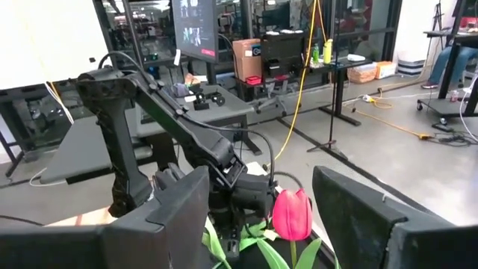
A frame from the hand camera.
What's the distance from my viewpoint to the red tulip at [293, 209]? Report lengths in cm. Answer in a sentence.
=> The red tulip at [293, 209] appears at a camera distance of 21.2 cm.
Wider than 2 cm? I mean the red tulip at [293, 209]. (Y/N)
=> Y
